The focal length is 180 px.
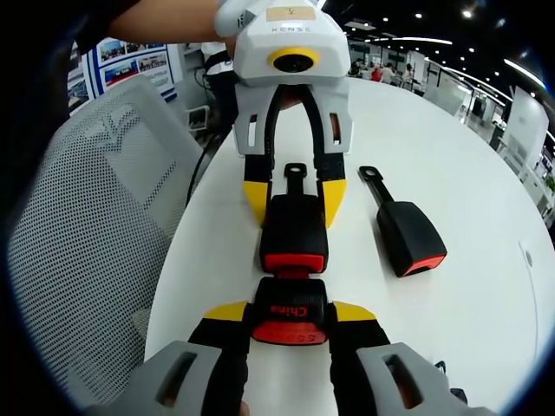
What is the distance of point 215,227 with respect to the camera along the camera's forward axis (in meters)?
0.186

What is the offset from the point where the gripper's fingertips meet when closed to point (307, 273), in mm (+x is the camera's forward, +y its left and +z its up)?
(8, -14, 18)

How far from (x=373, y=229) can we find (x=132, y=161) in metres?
0.295

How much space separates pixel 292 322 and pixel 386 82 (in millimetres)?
5968

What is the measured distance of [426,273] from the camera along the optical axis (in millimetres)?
134

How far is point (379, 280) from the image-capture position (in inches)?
5.45

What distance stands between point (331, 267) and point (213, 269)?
10.5 cm

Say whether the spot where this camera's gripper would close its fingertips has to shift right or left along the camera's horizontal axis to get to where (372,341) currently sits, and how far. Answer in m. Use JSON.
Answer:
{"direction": "right", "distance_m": 0.035}

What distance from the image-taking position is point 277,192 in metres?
0.215

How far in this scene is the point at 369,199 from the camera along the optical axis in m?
0.200

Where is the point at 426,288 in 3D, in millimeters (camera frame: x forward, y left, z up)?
(125, -135, -69)

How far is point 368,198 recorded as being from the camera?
0.201 m

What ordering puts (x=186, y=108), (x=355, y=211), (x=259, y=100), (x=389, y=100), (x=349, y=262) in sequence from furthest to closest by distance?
(x=186, y=108) → (x=389, y=100) → (x=355, y=211) → (x=349, y=262) → (x=259, y=100)

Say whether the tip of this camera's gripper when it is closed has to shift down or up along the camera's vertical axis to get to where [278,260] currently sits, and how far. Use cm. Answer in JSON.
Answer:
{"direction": "up", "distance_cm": 2.9}

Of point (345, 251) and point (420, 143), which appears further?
point (420, 143)

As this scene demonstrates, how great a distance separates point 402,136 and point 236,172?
1.194 ft

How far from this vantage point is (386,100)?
1.879 ft

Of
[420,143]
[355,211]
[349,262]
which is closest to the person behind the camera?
[349,262]

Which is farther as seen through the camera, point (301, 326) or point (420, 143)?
point (420, 143)

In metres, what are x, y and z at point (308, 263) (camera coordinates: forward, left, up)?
(0.132, -0.018, -0.035)

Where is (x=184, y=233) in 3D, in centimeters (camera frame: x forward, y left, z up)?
(18.2, 11.0, -2.0)

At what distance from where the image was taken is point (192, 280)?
0.481 feet

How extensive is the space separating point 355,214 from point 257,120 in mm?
135

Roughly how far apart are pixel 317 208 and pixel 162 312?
0.574 feet

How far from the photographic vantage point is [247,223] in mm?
187

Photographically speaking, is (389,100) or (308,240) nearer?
(308,240)

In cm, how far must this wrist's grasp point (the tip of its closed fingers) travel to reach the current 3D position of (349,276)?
5.6
